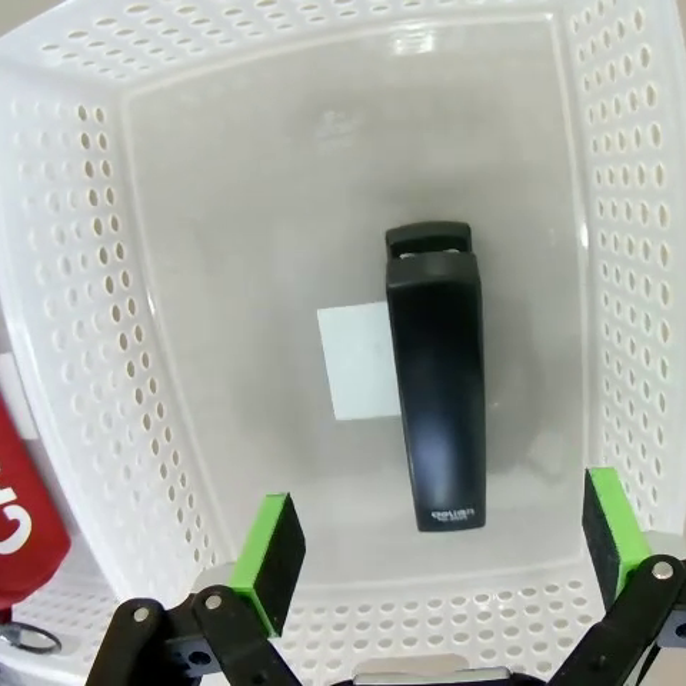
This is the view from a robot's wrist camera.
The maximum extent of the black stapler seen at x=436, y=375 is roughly 118 mm.
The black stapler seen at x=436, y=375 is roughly 28 mm across.
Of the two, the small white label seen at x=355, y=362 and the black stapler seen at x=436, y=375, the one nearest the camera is the black stapler.
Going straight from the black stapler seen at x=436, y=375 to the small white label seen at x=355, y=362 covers 59 mm.
